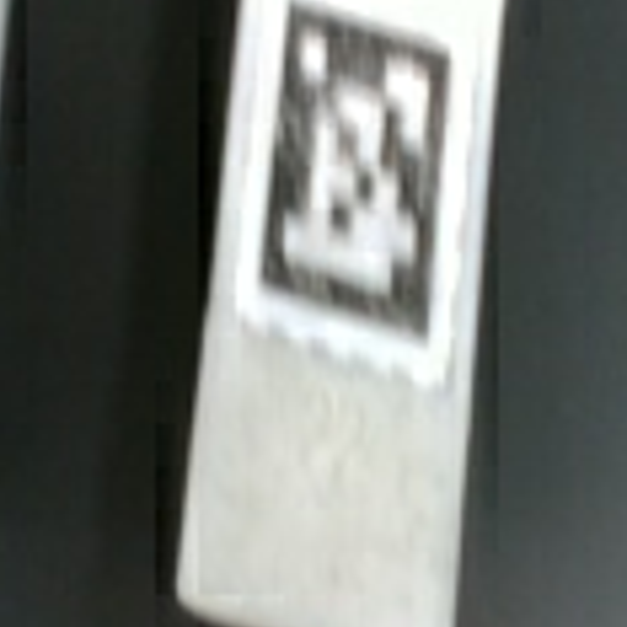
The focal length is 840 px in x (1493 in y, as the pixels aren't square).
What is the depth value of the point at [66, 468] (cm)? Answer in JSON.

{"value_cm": 12.3}

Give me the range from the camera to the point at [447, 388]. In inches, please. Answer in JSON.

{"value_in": 3.7}

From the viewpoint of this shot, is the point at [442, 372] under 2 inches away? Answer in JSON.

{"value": false}

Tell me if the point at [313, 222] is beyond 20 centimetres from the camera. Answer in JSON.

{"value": false}

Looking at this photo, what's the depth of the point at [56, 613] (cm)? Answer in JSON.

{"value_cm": 12.0}

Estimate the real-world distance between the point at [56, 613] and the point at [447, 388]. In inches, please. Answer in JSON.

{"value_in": 2.4}

